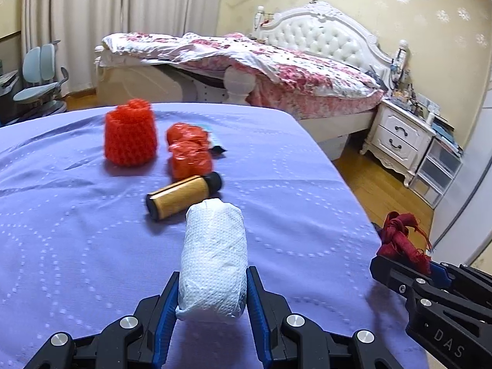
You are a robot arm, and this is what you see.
What does the white paper roll measure across, in centimeters? roughly 3.2 centimetres
If I'm looking through this camera, how far away is the white paper roll, in centimeters? roughly 10.4 centimetres
